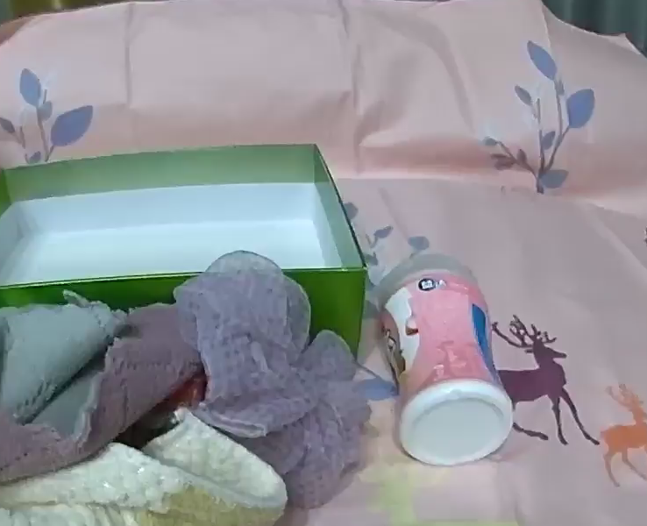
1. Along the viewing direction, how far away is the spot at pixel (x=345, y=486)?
9.2 inches.
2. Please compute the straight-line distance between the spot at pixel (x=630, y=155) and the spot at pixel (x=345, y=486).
22.5 inches.
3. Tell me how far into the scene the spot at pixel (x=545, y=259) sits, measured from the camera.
17.4 inches.
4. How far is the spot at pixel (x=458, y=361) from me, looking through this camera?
9.5 inches.
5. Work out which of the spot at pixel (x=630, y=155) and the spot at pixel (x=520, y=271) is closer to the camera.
The spot at pixel (x=520, y=271).
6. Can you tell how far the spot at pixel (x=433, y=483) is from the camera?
9.4 inches.
